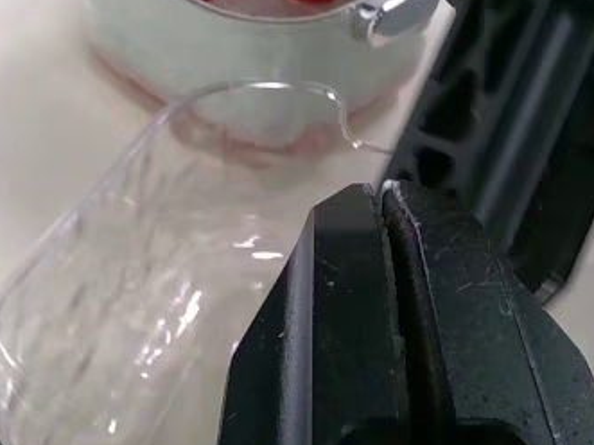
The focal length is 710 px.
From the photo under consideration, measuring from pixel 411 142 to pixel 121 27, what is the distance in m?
0.23

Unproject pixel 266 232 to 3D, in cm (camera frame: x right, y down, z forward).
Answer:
(-1.2, 0.3, 28.4)

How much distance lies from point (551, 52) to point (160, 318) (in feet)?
0.59

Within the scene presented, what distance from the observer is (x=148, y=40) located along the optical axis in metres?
0.30

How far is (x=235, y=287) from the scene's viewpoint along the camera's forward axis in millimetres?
265

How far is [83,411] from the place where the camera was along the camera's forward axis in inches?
8.69

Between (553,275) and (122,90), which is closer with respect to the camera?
(553,275)

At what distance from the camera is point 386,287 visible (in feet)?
0.23

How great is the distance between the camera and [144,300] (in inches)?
10.02

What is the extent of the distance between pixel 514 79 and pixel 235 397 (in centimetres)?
6.9

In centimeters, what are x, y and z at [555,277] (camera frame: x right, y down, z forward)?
(4.3, 0.9, 11.9)

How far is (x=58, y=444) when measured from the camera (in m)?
0.21

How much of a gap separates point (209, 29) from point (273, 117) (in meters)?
0.05

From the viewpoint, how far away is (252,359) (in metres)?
0.07

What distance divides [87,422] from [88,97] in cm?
17.2

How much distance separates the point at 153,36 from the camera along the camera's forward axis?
11.63 inches

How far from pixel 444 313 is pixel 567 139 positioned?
60 millimetres

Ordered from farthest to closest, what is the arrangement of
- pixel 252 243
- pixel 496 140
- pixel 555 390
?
pixel 252 243 → pixel 496 140 → pixel 555 390

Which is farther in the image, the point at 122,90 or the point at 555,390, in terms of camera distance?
the point at 122,90

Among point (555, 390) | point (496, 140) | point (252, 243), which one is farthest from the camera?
point (252, 243)

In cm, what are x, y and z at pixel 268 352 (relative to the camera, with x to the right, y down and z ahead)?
(-0.3, 1.2, 6.6)

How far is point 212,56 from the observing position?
0.926 feet
